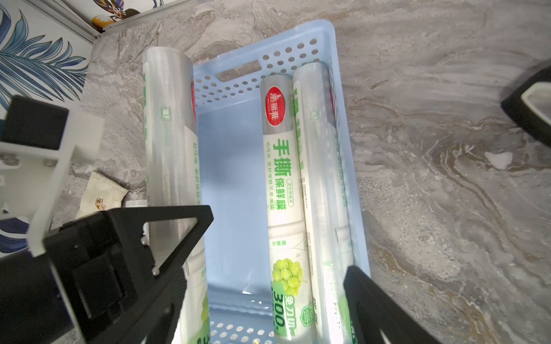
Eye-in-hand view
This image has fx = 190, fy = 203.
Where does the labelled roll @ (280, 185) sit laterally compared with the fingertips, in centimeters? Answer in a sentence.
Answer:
To be in line with the labelled roll @ (280, 185), the fingertips should slide 1.3 centimeters to the right.
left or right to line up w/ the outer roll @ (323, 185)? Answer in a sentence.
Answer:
Relative to the gripper, the outer roll @ (323, 185) is on the right.
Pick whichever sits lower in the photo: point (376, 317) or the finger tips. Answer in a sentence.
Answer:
In the photo, point (376, 317) appears lower than the finger tips.
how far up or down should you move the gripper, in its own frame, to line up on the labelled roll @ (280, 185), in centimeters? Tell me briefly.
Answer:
Go 3.2 centimeters down.
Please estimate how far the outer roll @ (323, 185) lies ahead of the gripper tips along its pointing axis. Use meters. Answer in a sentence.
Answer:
Projected onto the approach axis, the distance from the fingertips to the outer roll @ (323, 185) comes to 0.127 meters.
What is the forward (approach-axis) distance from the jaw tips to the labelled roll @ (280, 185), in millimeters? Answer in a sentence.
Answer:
Moving straight along its axis, the tool tip reaches the level of the labelled roll @ (280, 185) after 139 millimeters.
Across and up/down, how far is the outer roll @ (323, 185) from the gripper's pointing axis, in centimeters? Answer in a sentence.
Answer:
It's 6.1 centimeters to the right and 2.5 centimeters down in the gripper's frame.
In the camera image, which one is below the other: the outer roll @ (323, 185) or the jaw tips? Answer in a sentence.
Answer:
In the camera image, the jaw tips are below the outer roll @ (323, 185).
